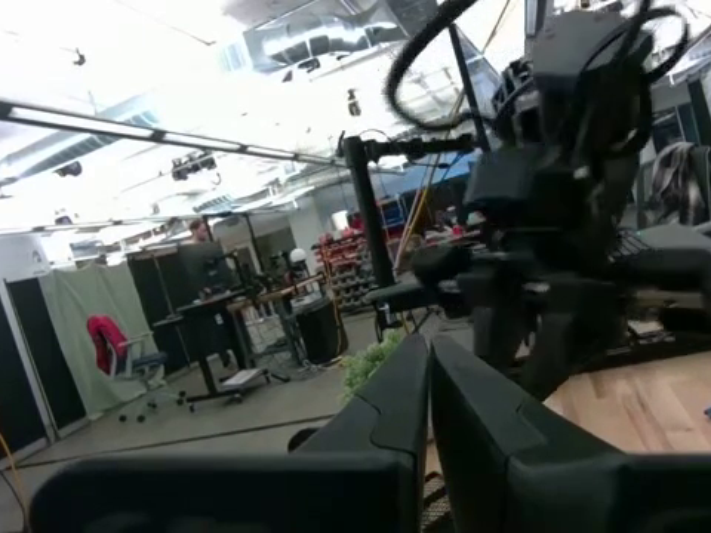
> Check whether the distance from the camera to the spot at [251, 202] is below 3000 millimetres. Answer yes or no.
No.
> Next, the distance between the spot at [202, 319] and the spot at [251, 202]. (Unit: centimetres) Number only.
145.2
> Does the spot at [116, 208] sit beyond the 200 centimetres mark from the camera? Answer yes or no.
Yes.
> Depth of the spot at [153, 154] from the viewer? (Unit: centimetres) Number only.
478.3
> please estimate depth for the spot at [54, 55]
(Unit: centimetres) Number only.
343.4
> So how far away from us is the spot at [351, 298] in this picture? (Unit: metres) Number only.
4.362
